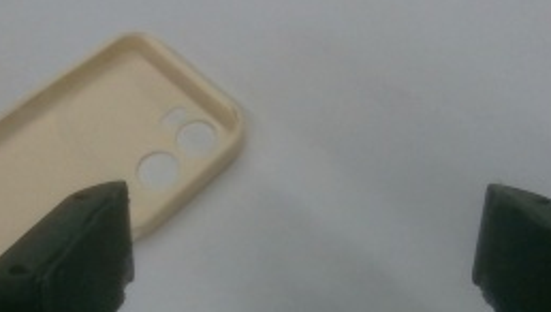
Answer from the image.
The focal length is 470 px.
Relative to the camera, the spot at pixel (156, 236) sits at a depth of 176 millimeters.
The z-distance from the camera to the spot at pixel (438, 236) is 174 millimeters.
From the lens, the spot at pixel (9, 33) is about 226 millimeters away.
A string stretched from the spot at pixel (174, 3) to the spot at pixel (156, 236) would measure 121 millimeters.
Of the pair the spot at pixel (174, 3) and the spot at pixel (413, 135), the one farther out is the spot at pixel (174, 3).
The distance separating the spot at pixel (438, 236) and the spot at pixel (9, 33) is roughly 218 millimeters.
